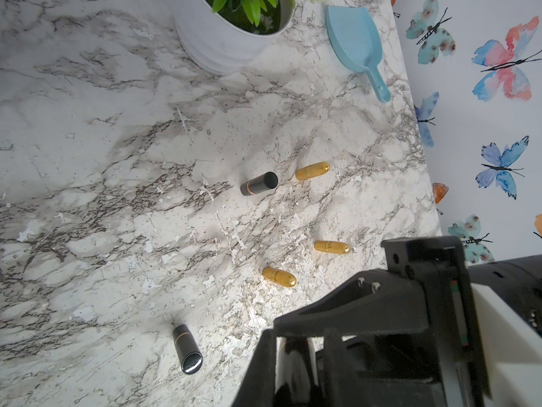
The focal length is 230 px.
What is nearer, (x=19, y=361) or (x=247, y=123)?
(x=19, y=361)

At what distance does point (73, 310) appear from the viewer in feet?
0.848

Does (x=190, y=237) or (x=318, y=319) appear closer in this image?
(x=318, y=319)

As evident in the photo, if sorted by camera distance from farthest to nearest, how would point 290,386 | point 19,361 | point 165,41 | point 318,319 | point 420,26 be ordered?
point 420,26, point 165,41, point 19,361, point 318,319, point 290,386

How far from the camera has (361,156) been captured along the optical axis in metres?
0.482

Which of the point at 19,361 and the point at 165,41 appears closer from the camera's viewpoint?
the point at 19,361

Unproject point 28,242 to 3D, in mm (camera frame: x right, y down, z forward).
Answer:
(-230, 35, 248)

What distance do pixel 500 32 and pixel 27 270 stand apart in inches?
34.31

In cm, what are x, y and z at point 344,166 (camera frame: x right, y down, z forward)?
(15.0, -6.9, 45.6)

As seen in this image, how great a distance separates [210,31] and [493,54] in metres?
0.636

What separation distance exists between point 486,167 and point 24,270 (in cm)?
86.5

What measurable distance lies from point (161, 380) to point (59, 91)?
318 mm

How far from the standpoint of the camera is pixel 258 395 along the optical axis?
58 millimetres

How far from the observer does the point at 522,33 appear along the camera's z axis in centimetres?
44.0

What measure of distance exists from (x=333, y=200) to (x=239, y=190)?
18.6cm

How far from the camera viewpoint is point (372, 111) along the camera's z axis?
507 mm

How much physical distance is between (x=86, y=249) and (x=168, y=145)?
138 millimetres

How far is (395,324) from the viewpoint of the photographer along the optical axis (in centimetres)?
10.2

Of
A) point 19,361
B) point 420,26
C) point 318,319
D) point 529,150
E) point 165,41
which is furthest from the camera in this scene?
point 420,26

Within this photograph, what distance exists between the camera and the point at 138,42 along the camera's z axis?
11.88 inches

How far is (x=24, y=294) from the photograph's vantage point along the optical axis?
9.60 inches

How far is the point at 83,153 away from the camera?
27.1 cm

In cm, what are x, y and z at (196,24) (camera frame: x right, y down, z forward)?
(-7.5, -17.2, 25.2)
